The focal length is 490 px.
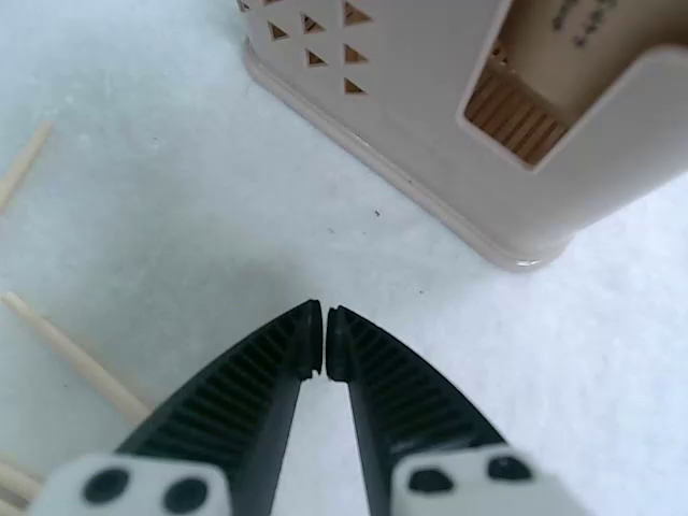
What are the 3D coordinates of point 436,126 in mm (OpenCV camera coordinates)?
(27, -35, 135)

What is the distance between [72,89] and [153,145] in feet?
0.142

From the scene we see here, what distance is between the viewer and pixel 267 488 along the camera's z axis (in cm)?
9.5

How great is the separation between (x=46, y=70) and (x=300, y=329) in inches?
6.37

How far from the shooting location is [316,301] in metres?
0.137

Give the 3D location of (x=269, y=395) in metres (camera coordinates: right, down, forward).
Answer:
(-0.014, 0.029, 0.098)

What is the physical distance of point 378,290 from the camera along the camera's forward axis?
6.69 inches

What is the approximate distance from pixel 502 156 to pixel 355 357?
2.49 inches

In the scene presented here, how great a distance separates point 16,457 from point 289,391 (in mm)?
111

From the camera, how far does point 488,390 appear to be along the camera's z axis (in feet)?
0.529

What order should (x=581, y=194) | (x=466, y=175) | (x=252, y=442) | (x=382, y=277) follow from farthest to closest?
(x=382, y=277)
(x=466, y=175)
(x=581, y=194)
(x=252, y=442)

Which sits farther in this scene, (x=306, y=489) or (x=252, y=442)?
(x=306, y=489)

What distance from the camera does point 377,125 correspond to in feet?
0.521

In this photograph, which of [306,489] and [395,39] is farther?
[306,489]

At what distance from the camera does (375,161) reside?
178 mm

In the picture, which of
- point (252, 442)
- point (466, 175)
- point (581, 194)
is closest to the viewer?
point (252, 442)

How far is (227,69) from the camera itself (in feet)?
0.639

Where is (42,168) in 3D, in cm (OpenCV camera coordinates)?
(-11.2, -3.1, 18.5)

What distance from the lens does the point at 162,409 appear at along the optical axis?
9.2 cm

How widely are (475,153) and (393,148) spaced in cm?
3.7

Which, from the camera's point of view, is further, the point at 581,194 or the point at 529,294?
the point at 529,294

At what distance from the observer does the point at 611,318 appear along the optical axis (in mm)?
166

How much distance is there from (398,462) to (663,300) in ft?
0.444
